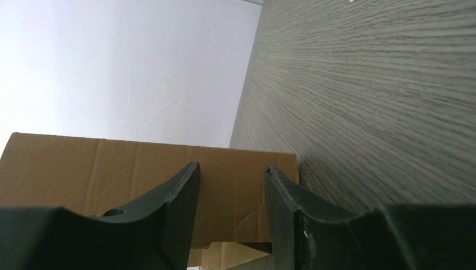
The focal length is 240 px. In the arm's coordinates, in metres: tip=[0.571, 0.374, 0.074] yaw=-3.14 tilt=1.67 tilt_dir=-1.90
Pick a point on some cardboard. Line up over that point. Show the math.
Cardboard: at (85, 174)
Where the gripper would land: (310, 186)
Offset right in the picture ≈ -0.019 m
Offset up in the picture ≈ -0.013 m (as if seen from straight overhead; perspective puts the point's pixel above the landing spot)
Picture right, in the arm's axes = (cos(yaw), sin(yaw)) = (cos(-3.14), sin(-3.14)) = (-1.000, -0.002)
Picture up, in the arm's axes = (-sin(yaw), cos(yaw)) = (0.002, -1.000)
Move = offset right · picture right + offset up · picture up = -0.019 · (-1.000, -0.002) + (-0.013) · (0.002, -1.000) = (0.019, 0.013) m
Target = tip + move = (0.571, 0.374) + (0.019, 0.013) = (0.590, 0.387) m
Distance to move = √(0.019² + 0.013²) = 0.023 m
Lined up before the move (within 0.02 m)? 0.023 ≥ 0.02, so no
